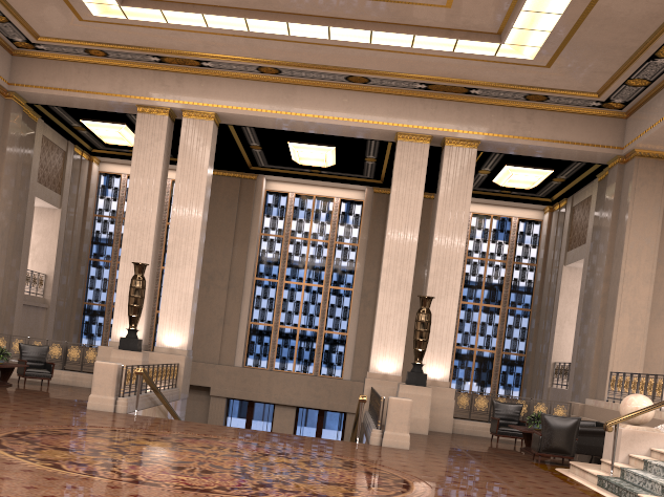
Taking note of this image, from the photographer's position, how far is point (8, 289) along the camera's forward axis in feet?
72.0

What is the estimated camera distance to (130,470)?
890cm

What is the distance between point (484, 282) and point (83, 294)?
12.0 meters

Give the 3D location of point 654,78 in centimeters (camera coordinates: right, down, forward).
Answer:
(600, -313, 1814)

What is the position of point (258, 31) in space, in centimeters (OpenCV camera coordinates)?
(-141, -408, 1821)

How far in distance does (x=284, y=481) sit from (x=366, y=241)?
18075 mm

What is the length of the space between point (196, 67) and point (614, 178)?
9.38 m

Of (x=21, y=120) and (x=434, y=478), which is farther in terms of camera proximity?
(x=21, y=120)

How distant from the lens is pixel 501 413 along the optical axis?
19.0 m

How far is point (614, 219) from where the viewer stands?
2043cm

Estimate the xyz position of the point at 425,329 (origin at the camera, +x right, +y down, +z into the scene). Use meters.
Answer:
(1.89, 1.66, 18.80)

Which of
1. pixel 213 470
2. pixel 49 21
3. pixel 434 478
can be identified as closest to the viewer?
pixel 213 470

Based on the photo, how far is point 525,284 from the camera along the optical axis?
27.7 meters

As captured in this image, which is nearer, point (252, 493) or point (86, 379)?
point (252, 493)

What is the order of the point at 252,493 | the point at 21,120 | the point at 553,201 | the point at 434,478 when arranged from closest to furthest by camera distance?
the point at 252,493 → the point at 434,478 → the point at 21,120 → the point at 553,201

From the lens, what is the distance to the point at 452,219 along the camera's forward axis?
67.2ft

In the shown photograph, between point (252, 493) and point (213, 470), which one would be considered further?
point (213, 470)

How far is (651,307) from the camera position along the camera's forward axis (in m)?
20.2

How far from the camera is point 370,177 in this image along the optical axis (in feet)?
88.0

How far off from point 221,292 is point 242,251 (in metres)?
1.35

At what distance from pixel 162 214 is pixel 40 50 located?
14.4ft

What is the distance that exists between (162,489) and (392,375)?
1239cm

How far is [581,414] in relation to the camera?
19.7 meters
